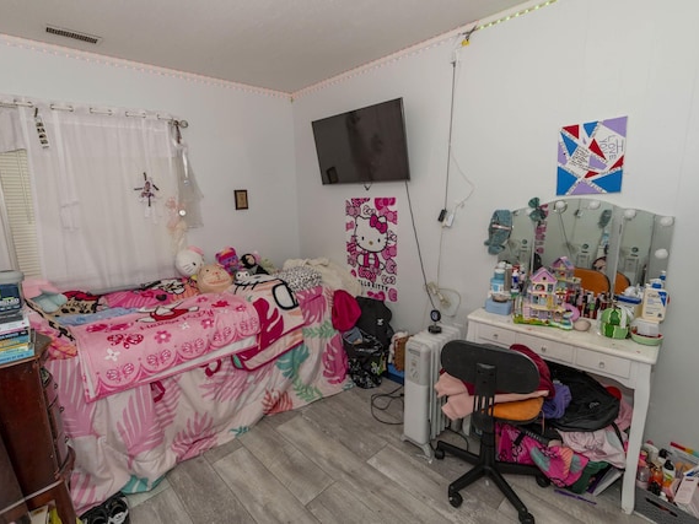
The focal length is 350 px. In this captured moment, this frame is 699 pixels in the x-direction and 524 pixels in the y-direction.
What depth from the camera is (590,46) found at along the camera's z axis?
5.85 feet

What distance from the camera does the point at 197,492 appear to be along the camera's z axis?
1798 millimetres

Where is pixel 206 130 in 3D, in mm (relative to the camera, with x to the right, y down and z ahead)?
(-1182, -1088, 2881)

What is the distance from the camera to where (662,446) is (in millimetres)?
1858

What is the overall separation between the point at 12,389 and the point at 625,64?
2.75 meters

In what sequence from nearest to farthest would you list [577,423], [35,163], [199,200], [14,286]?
[14,286] < [577,423] < [35,163] < [199,200]

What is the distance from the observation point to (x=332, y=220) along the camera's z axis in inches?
128

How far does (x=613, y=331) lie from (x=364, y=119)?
1989 mm

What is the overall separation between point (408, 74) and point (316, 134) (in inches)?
34.7

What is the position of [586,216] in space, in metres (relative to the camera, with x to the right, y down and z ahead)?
(1.27, -0.24, 1.91)

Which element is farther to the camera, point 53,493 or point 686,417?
point 686,417

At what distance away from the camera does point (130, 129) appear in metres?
2.47

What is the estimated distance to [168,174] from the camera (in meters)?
2.67

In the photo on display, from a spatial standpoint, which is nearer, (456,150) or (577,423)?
(577,423)

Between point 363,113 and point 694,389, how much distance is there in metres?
2.45

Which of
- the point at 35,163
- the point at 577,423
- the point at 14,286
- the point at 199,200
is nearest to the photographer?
the point at 14,286

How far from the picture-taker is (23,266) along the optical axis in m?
2.20

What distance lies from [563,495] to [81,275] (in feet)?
10.3

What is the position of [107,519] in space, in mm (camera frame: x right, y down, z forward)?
(-1122, 1196, 1601)

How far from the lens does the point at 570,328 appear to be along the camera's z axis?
186 centimetres

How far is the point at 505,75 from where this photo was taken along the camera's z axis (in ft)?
6.80

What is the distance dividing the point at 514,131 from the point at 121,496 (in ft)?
9.50

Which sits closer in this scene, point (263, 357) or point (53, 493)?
point (53, 493)
